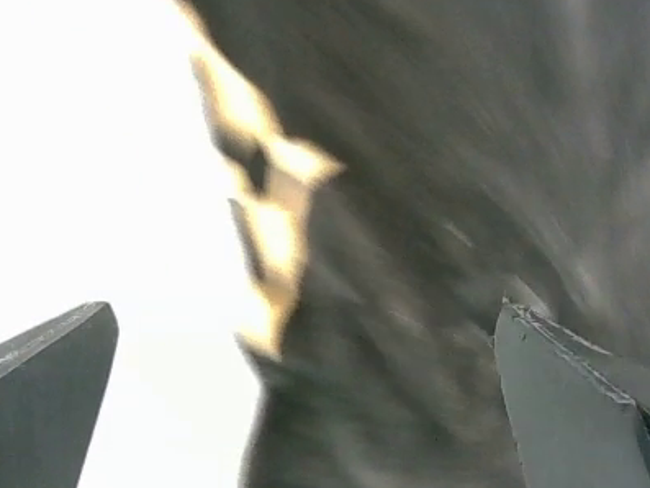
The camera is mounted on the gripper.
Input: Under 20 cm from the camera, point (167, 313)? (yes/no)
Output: No
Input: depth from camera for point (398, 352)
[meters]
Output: 0.241 m or so.
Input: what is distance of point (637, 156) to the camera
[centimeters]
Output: Its depth is about 23.4 cm.
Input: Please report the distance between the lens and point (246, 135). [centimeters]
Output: Close to 27.3 cm.
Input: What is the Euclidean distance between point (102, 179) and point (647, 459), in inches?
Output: Just about 10.0 in.
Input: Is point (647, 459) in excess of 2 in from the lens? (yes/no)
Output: Yes
